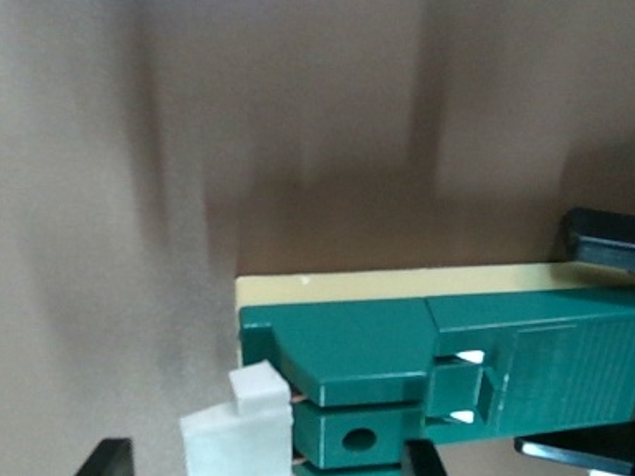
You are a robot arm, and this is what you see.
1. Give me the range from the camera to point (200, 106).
Around 0.160 m
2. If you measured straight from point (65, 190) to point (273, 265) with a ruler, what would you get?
Around 0.060 m
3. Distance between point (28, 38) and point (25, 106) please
Around 0.016 m
